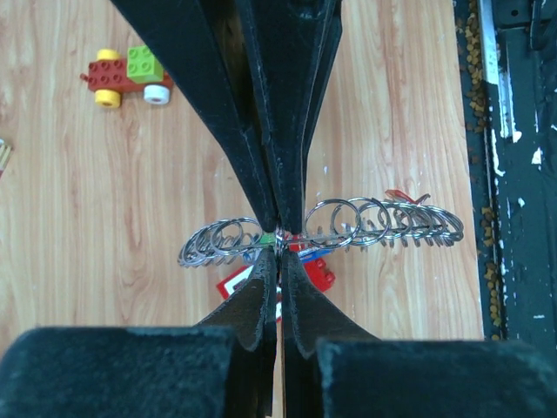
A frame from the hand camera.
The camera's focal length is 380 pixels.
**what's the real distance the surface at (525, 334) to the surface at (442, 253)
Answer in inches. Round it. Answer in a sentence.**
The direct distance between the surface at (525, 334) and the surface at (442, 253) works out to 4 inches.

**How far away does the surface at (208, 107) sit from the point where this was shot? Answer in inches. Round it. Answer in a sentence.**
Measured from the camera, the surface at (208, 107) is 4 inches away.

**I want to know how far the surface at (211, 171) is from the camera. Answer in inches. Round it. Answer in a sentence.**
The range from the camera to the surface at (211, 171) is 16 inches.

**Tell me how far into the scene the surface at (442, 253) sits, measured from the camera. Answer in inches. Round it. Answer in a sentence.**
In this image, the depth of the surface at (442, 253) is roughly 14 inches.

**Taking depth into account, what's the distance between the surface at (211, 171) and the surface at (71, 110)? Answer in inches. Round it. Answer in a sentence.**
The segment joining the surface at (211, 171) and the surface at (71, 110) has a length of 8 inches.

